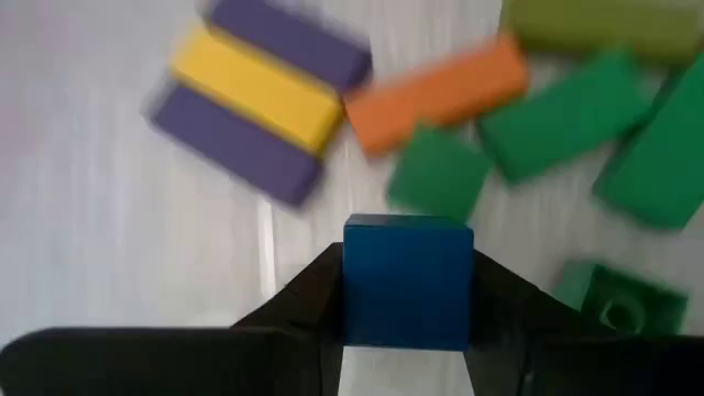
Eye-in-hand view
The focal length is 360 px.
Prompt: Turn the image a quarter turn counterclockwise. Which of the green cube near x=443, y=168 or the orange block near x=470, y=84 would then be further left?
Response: the orange block

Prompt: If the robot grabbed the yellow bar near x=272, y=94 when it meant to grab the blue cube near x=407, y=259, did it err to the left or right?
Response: left

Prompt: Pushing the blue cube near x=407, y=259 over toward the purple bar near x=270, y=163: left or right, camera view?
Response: left

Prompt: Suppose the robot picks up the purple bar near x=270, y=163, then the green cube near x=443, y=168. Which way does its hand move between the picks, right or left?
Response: right

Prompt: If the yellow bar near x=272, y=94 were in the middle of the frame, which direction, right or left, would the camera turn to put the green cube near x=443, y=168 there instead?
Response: right

